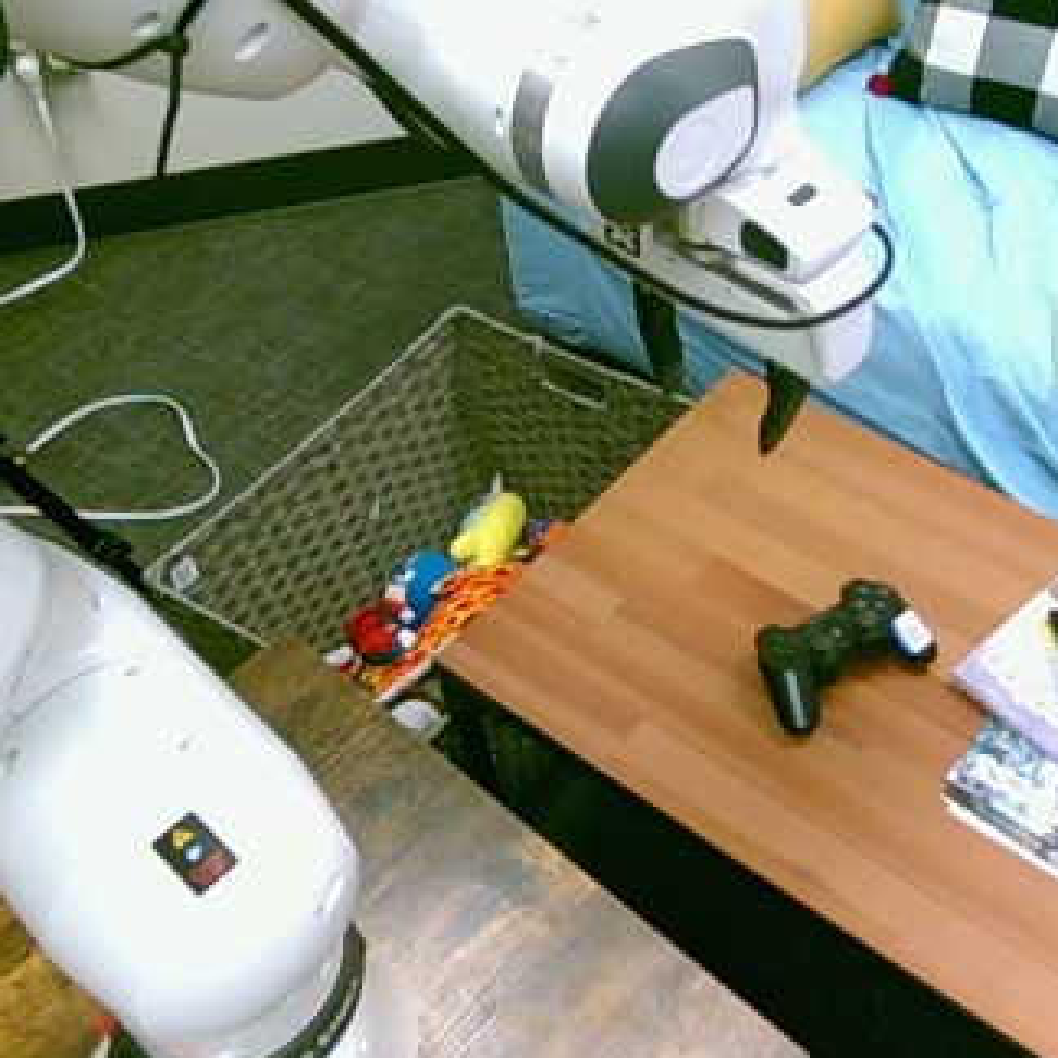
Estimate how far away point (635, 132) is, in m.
0.56
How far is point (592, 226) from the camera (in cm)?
80.4
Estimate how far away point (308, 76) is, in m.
0.41
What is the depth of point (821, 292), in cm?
68.5
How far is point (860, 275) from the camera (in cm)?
70.2
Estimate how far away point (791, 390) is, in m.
0.79
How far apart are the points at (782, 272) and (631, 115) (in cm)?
15.7
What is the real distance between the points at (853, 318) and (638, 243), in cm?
15.2
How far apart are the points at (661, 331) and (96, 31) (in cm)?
48.7
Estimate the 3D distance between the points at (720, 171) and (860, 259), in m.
0.12
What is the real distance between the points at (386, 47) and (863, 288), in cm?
28.0
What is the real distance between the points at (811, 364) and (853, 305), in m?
0.04
